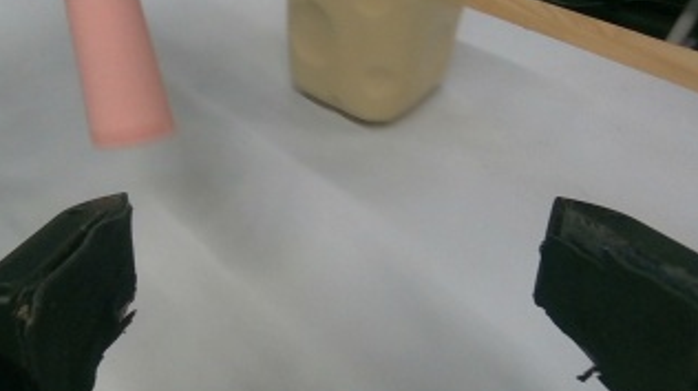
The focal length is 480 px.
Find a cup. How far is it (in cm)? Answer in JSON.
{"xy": [376, 18], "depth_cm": 23.5}
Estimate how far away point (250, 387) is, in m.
0.19
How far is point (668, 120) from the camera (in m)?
0.29
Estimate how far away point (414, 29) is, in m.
0.24
